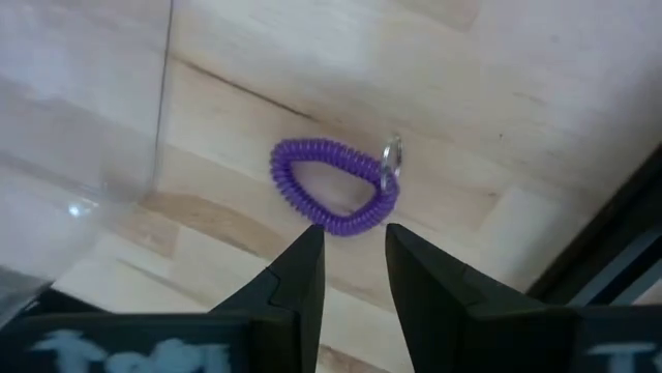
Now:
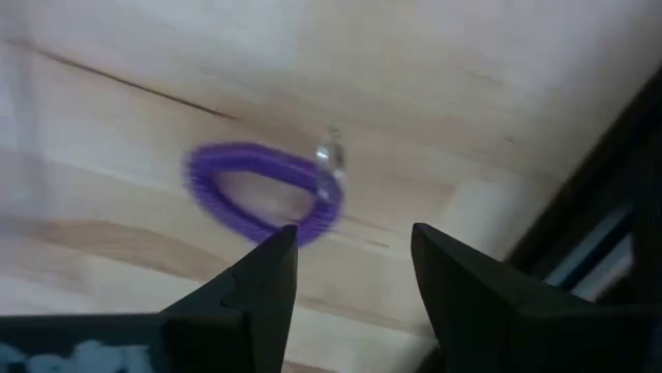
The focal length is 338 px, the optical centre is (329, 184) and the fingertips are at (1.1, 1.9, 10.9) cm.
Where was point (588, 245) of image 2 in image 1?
[621, 261]
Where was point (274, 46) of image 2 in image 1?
[355, 63]
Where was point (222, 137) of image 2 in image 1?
[305, 134]
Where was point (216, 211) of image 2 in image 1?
[289, 197]
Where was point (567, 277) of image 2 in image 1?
[603, 289]
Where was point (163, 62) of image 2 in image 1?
[268, 72]
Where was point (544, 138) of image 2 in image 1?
[587, 156]
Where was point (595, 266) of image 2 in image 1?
[633, 282]
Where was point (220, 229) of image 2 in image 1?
[289, 213]
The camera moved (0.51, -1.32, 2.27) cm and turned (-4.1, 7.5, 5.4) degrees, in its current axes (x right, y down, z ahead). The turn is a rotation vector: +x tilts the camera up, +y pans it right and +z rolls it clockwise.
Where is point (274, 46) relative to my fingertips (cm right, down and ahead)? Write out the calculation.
In image 1: (355, 63)
Lens distortion: small
With the camera's turn undone = (355, 63) rotated by (4.1, -7.5, -5.4) degrees = (298, 35)
Disparity in x = 298 − 274 = 24 px
Pixels from centre = 298 − 329 = -31 px
Depth = (focal length × move right − pixels from centre × move ahead) ÷ disparity = (338 × 0.51 − (-31) × 2.27) ÷ 24 = (172.38 − (-70.37)) ÷ 24 = 242.75 ÷ 24 = 10.1 cm
Right of the camera = (x − centre x) × depth ÷ focal length = (274 − 329) × 10.1 ÷ 338 = -1.6 cm
Down from the camera = (y − centre y) × depth ÷ focal length = (46 − 184) × 10.1 ÷ 338 = -4.1 cm
From the fingertips = (right, down, depth) − fingertips = (-1.6, -4.1, 10.1) − (1.1, 1.9, 10.9) = (-2.7, -6.0, -0.8) cm
Would the fingertips close on that exact spot? no
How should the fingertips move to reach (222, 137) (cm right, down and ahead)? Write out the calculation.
In image 1: (305, 134)
Lens distortion: small
With the camera's turn undone = (305, 134) rotated by (4.1, -7.5, -5.4) degrees = (253, 112)
Disparity in x = 253 − 222 = 31 px
Pixels from centre = 253 − 329 = -76 px
Depth = (focal length × move right − pixels from centre × move ahead) ÷ disparity = (338 × 0.51 − (-76) × 2.27) ÷ 31 = (172.38 − (-172.52)) ÷ 31 = 344.9 ÷ 31 = 11.1 cm
Right of the camera = (x − centre x) × depth ÷ focal length = (222 − 329) × 11.1 ÷ 338 = -3.5 cm
Down from the camera = (y − centre y) × depth ÷ focal length = (137 − 184) × 11.1 ÷ 338 = -1.5 cm
From the fingertips = (right, down, depth) − fingertips = (-3.5, -1.5, 11.1) − (1.1, 1.9, 10.9) = (-4.6, -3.4, 0.2) cm
Would the fingertips close on that exact spot? no
